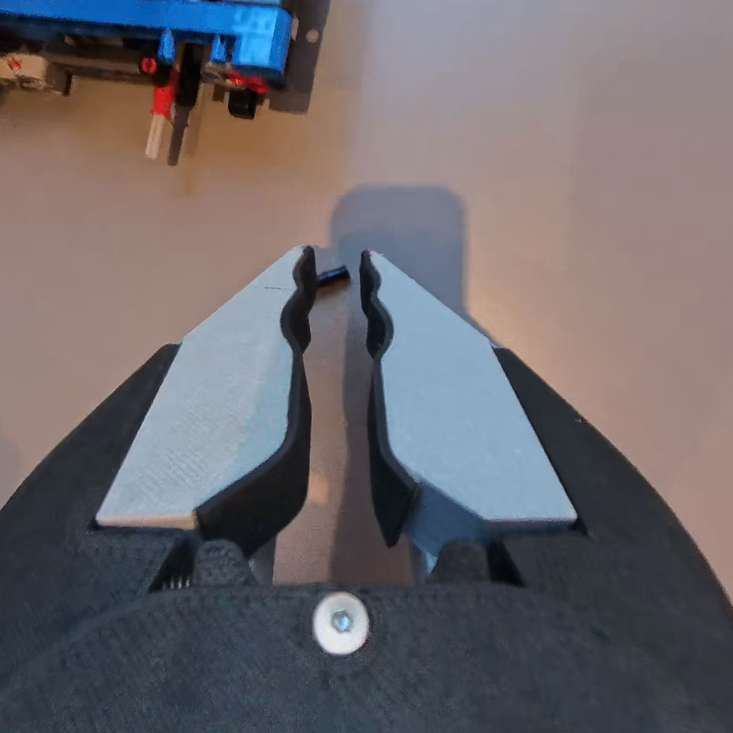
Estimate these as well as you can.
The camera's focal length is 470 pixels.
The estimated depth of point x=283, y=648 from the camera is 5.2 centimetres.
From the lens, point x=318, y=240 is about 16.9 centimetres away.
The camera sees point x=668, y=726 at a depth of 5.0 centimetres.
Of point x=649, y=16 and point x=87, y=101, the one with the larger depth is point x=87, y=101.
